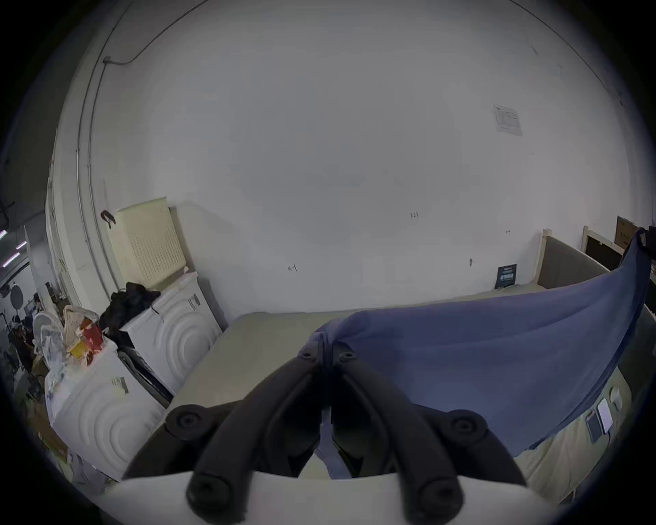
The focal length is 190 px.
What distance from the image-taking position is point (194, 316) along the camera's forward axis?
0.910 meters

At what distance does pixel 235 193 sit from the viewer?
2.910ft

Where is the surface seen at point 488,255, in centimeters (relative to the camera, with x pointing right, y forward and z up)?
(88.8, 83.5, 4.5)

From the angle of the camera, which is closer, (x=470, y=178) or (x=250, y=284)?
(x=470, y=178)

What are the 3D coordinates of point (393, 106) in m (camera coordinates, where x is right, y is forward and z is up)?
(0.289, 0.643, 0.693)

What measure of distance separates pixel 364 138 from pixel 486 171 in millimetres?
637

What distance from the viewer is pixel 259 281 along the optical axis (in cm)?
106.7

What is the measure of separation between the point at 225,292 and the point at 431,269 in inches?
48.43

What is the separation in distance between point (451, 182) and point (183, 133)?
148.8cm

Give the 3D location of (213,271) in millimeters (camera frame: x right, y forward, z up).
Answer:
(-725, 1089, -52)

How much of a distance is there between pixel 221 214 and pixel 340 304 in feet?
2.718

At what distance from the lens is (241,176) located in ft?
2.783

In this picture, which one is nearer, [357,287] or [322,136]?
[322,136]

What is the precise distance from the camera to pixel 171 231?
2.949ft

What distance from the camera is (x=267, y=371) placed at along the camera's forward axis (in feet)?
2.269

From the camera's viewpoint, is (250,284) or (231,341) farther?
(250,284)

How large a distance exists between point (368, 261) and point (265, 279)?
1.882 ft

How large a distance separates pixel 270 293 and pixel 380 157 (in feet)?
3.010

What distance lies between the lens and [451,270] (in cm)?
89.9

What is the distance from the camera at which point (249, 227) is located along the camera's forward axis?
3.115ft

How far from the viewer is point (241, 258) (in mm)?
1026
